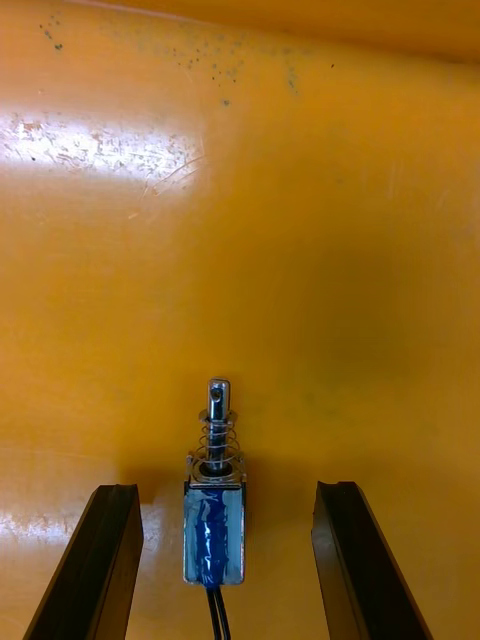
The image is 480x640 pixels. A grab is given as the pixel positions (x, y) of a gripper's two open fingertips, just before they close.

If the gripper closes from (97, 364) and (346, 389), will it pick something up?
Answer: No

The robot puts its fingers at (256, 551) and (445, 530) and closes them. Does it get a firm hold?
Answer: No

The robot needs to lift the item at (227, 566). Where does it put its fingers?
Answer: [[142, 473], [285, 475]]

